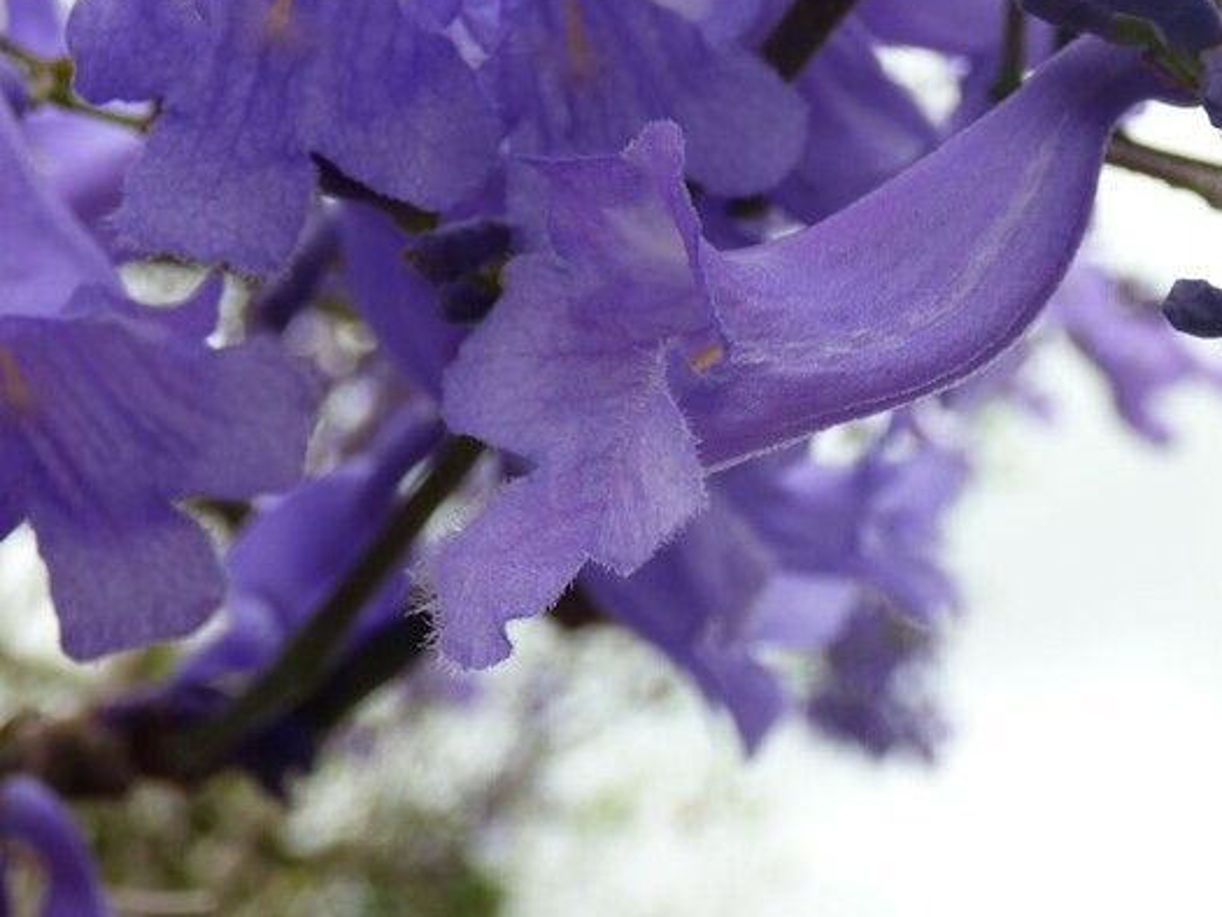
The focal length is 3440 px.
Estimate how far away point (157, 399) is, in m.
0.21
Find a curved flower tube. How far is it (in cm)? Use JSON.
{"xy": [748, 329], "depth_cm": 17.0}
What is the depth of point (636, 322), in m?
0.17
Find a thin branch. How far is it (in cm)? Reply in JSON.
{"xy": [324, 622], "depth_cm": 25.3}
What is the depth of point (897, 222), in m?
0.18
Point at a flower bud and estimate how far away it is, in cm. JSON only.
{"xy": [1213, 313], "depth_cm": 17.4}
